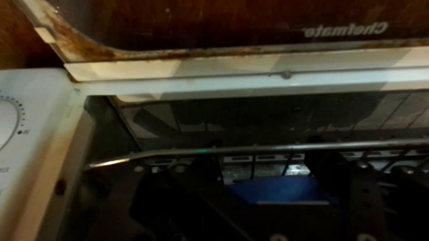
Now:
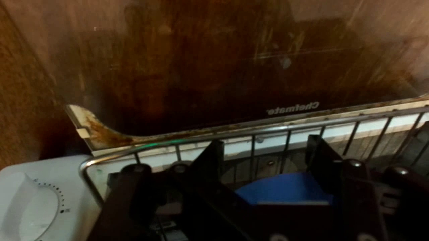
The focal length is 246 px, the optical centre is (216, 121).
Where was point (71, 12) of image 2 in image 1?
out of view
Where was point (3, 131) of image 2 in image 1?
out of view
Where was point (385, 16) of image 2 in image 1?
out of view
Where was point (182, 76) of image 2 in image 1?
out of view
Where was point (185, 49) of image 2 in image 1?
out of view
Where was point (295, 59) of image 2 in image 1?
out of view
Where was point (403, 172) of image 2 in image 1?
on the gripper
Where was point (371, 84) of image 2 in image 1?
out of view
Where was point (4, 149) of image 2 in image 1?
out of view
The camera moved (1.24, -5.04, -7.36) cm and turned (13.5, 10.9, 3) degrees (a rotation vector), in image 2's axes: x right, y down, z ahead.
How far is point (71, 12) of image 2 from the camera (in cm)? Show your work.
Same point in image 1: out of view, so can't triangulate
Estimated depth ≈ 13.1 cm
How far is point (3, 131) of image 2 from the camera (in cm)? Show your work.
Same point in image 1: out of view, so can't triangulate
Estimated depth ≈ 17.4 cm
